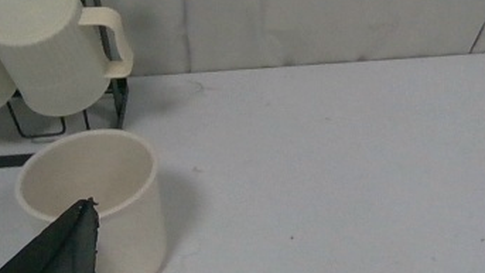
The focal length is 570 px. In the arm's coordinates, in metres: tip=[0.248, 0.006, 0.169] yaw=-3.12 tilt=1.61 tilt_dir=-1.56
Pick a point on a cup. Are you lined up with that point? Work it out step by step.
Cup: pixel (108, 167)
Where the gripper would land, going straight down: below the image
Error right in the image: about -0.123 m
Error up in the image: about 0.260 m
Image right, in the arm's axes = (cos(yaw), sin(yaw)) = (cos(-3.12), sin(-3.12)) = (-1.000, -0.022)
Image up, in the arm's axes = (-sin(yaw), cos(yaw)) = (0.022, -1.000)
Move = error right * image right + error up * image up = -0.123 * (-1.000, -0.022) + 0.260 * (0.022, -1.000) = (0.129, -0.257) m
Target = tip + move = (0.248, 0.006) + (0.129, -0.257) = (0.377, -0.251) m
Length of the move = sqrt(0.129^2 + (-0.257)^2) = 0.288 m
Lined up (within 0.02 m)? 0.288 >= 0.02, so no
